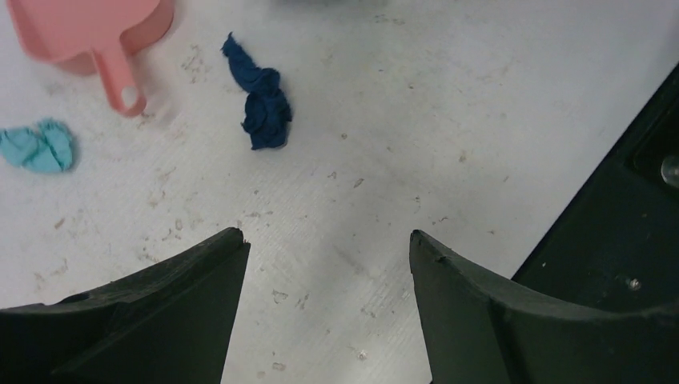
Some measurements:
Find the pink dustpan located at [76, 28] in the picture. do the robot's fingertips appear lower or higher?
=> lower
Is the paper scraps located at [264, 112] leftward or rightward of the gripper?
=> left
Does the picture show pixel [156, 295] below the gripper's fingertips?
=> yes
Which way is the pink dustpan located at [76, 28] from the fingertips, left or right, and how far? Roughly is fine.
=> left: 25 centimeters
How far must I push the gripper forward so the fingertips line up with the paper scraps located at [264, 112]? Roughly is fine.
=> 17 centimeters
